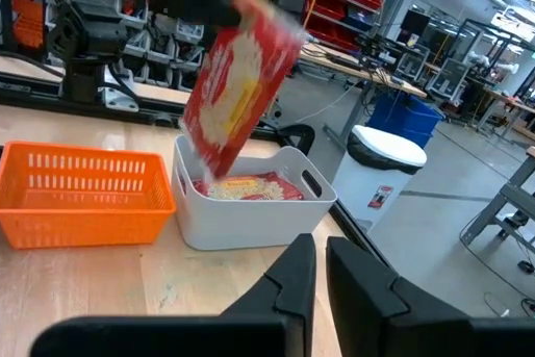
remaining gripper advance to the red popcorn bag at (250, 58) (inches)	8.9
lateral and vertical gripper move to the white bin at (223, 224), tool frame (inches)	left 3.1; down 4.3
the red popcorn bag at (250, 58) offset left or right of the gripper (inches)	left 1.7
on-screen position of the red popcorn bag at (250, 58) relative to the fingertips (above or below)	above
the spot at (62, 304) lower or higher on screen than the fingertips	lower
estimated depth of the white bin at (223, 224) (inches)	14.5
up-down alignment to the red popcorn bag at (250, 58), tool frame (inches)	up 2.3
